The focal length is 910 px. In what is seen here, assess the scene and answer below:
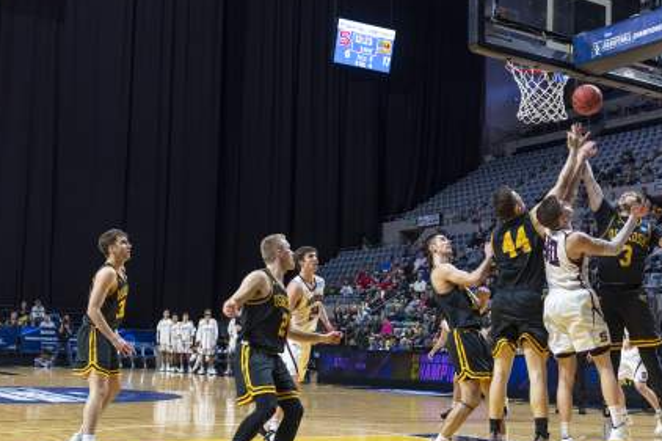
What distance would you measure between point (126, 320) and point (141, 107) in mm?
6075

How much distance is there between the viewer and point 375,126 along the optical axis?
30327mm

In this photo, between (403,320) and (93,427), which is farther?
(403,320)

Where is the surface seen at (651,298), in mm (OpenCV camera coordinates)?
(5341, 1302, 14926)

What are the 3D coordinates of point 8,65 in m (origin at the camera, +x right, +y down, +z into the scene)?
(-8.55, -4.11, 24.75)

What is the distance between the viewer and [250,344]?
18.3 ft

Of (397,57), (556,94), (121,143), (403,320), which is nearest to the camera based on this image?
(556,94)

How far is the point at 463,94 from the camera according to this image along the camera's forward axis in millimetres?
32195

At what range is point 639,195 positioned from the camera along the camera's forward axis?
6678mm

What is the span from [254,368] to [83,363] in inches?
70.2

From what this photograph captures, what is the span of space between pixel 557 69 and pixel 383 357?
1062 cm

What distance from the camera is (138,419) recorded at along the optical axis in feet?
33.1

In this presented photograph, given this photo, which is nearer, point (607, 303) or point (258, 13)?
point (607, 303)

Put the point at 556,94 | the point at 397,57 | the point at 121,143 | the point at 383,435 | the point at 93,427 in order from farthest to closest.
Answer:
the point at 397,57
the point at 121,143
the point at 556,94
the point at 383,435
the point at 93,427

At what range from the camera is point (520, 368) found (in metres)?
15.3

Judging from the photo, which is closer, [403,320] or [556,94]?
[556,94]

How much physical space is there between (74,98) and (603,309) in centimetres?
2076

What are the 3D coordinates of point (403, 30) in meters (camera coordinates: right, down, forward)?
(2.44, -6.33, 30.67)

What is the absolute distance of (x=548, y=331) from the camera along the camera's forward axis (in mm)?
6707

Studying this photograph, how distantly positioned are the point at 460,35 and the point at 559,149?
598 centimetres

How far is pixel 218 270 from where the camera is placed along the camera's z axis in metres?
27.4

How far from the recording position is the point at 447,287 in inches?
257

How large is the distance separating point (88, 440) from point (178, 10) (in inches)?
861
